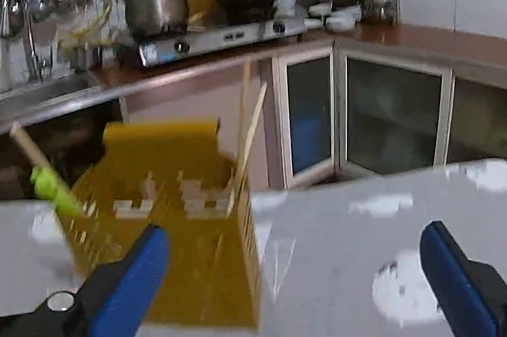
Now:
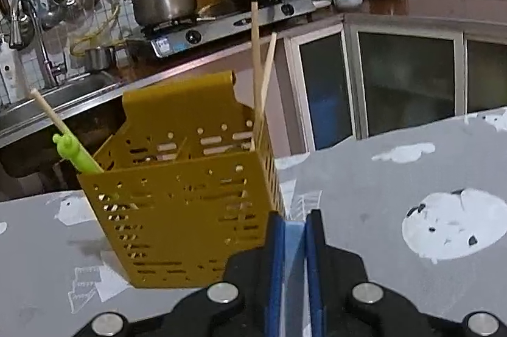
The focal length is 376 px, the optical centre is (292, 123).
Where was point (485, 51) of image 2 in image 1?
[472, 89]
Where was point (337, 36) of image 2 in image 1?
[326, 59]
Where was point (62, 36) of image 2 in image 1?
[52, 28]
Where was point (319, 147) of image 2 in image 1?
[296, 170]
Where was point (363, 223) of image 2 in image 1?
[334, 277]
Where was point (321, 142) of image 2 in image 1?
[299, 164]
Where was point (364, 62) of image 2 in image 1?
[350, 88]
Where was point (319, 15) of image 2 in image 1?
[310, 36]
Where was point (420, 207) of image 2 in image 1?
[392, 266]
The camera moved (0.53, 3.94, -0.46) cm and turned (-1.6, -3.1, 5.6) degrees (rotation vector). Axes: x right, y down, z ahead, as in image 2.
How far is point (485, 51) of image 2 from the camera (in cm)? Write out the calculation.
Same point in image 1: (472, 89)
Lens distortion: too large to triangulate
Estimated depth ~ 115.1 cm
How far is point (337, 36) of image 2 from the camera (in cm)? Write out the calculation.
Same point in image 1: (326, 59)
Lens distortion: small
Without the rotation = (326, 59) rotated by (1.6, 3.1, -5.6) degrees = (340, 44)
Disparity in y = 44 - 36 = 8 px, too small to triangulate
Estimated depth ~ 156.3 cm
